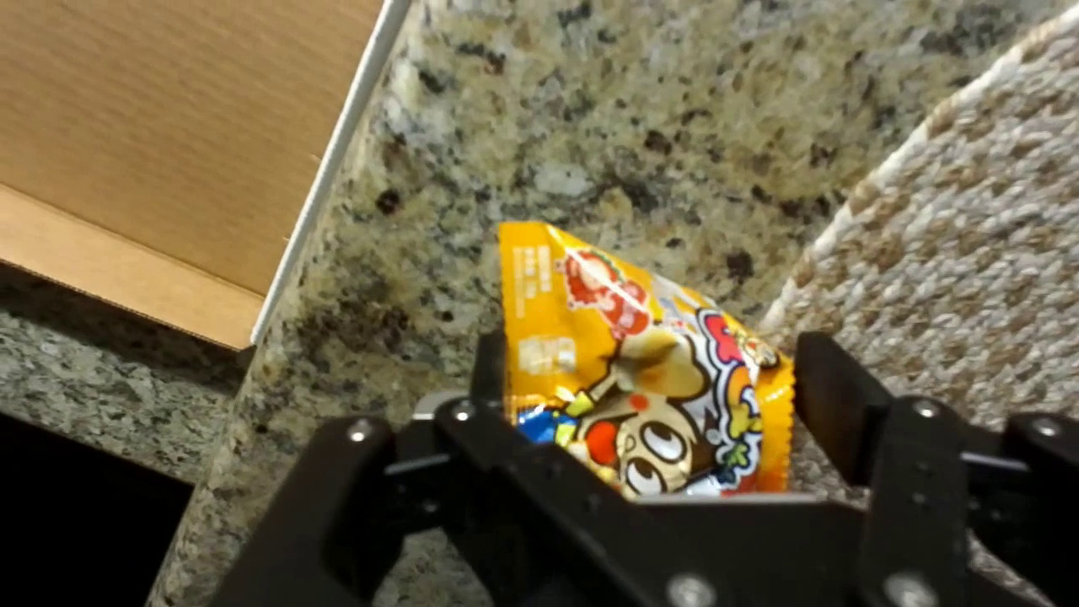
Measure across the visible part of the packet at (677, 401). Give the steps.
Actual size ≈ 7.5 cm
Edge pixels: (505, 323), (788, 451)
Size in the image = √((788 - 505)² + (451 - 323)²) = 311 px
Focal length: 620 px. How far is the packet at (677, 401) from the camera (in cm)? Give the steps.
Distance = focal length · actual size / size in the image = 620 · 7.5 / 311 = 15.0 cm
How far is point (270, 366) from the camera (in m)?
0.20
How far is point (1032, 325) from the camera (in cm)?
18.5
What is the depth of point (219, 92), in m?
0.27
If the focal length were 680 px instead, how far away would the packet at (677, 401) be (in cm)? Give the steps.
Distance = focal length · actual size / size in the image = 680 · 7.5 / 311 = 16.4 cm
